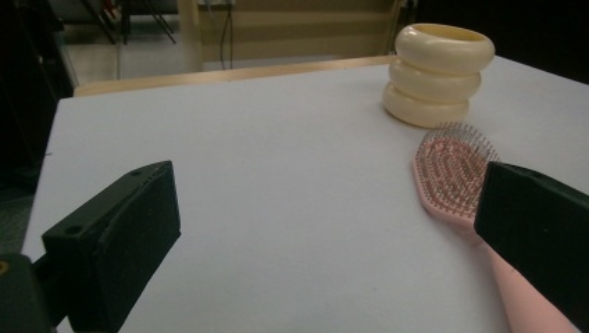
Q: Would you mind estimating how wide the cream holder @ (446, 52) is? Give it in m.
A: 0.098 meters.
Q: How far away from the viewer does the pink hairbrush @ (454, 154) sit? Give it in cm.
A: 29.6 centimeters.
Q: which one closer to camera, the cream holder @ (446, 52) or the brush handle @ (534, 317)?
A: The brush handle.
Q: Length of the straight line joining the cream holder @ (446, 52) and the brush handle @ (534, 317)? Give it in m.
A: 0.243 meters.
